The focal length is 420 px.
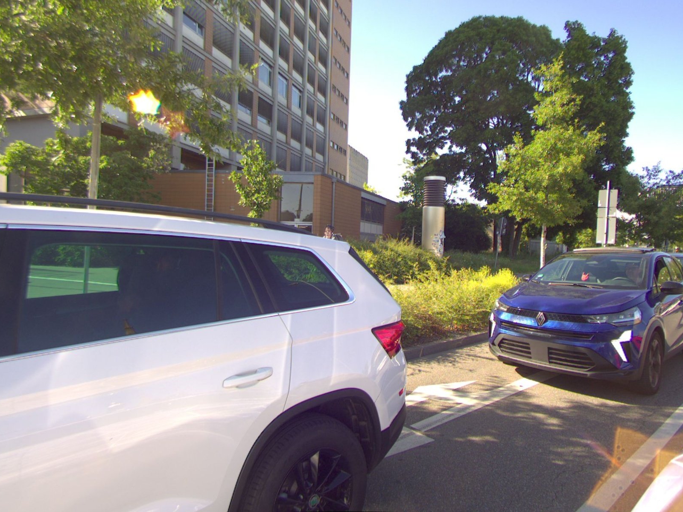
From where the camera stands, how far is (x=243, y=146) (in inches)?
191

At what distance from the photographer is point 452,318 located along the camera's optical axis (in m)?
7.46

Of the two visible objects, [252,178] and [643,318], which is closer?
[643,318]

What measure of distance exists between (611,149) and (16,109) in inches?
1348

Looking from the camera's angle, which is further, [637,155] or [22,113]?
[637,155]

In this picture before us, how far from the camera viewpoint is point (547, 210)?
10723 mm

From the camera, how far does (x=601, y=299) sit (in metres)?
4.54

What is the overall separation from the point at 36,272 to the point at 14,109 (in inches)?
141

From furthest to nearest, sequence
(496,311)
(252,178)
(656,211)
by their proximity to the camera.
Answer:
(656,211)
(252,178)
(496,311)

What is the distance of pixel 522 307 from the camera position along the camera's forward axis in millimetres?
4966

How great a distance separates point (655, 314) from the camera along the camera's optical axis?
4476 mm

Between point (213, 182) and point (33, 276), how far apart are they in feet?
78.6

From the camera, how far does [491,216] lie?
29.8 meters

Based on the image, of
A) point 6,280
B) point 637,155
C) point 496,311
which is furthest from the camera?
point 637,155

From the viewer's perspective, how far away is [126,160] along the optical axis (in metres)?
20.3

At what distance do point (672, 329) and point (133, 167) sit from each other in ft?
70.1

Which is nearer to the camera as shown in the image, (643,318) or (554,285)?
(643,318)

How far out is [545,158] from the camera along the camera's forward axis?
33.8 feet

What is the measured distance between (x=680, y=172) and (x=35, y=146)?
1467 inches

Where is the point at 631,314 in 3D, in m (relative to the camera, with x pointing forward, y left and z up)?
(4.51, -3.10, -0.60)

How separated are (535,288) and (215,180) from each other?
2177 cm

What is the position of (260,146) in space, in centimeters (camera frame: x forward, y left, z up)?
(500, 96, 124)

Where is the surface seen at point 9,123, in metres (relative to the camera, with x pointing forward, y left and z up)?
(4.45, 3.48, 1.33)
